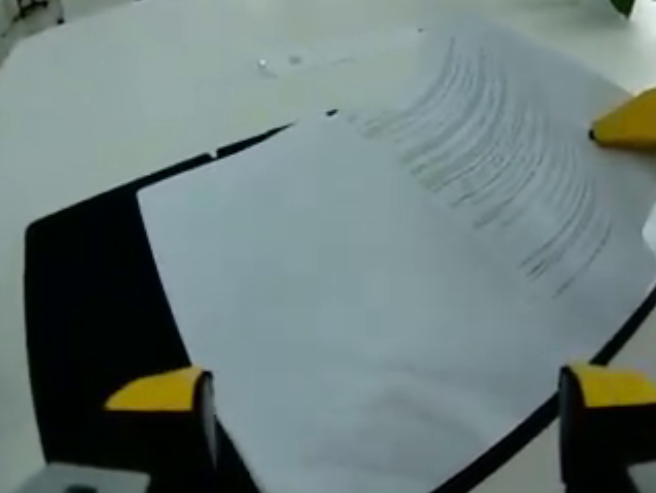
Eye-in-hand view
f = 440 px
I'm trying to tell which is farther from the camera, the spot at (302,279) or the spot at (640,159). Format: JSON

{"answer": "spot at (302,279)"}

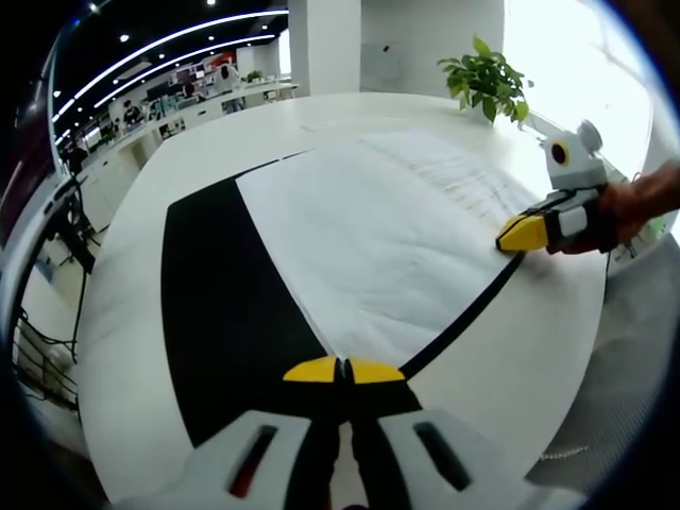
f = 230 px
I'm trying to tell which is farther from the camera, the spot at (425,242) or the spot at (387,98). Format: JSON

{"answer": "spot at (387,98)"}

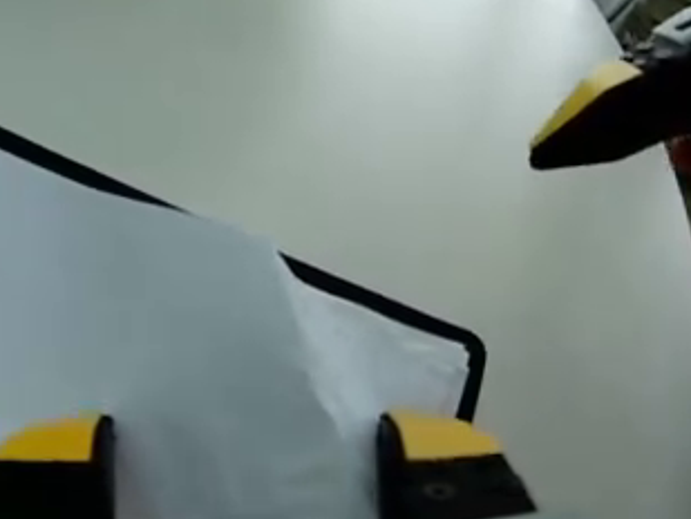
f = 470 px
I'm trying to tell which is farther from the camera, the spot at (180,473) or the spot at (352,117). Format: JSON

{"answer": "spot at (352,117)"}

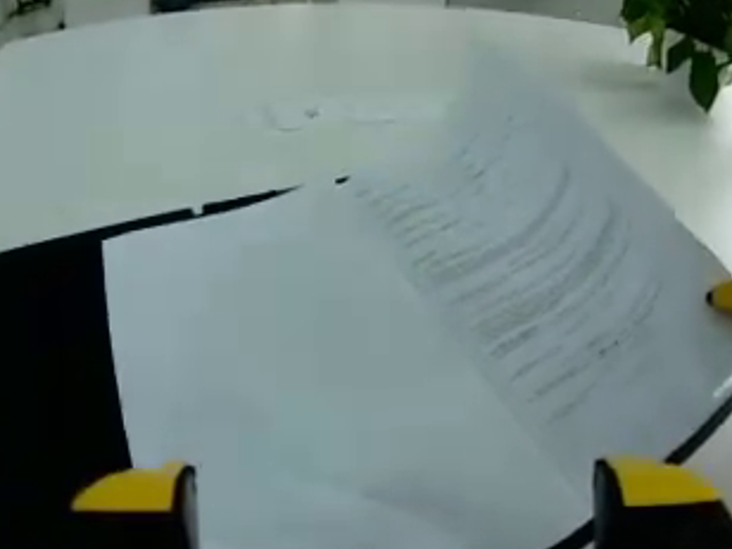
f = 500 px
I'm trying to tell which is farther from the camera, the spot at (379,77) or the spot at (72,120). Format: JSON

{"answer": "spot at (379,77)"}

